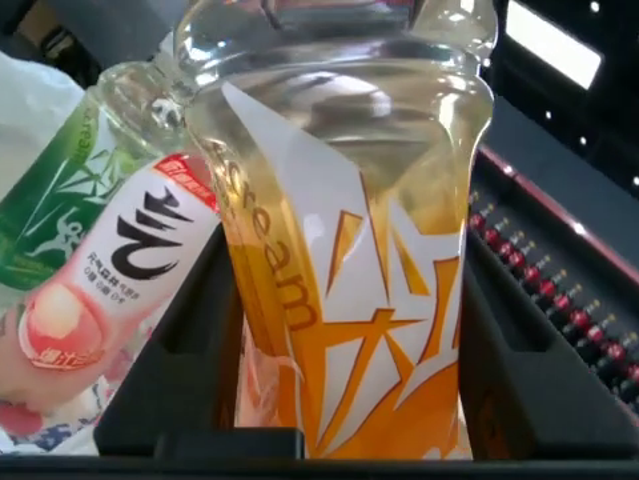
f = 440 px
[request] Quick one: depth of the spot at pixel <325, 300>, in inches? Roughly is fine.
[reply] 3
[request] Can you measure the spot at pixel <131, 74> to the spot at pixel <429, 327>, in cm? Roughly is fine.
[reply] 26
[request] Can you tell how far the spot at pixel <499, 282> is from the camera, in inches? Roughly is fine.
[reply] 4
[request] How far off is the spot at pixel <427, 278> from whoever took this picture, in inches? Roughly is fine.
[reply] 3
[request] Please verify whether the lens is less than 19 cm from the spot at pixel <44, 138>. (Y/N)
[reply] N
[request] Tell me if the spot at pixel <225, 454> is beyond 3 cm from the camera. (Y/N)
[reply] Y
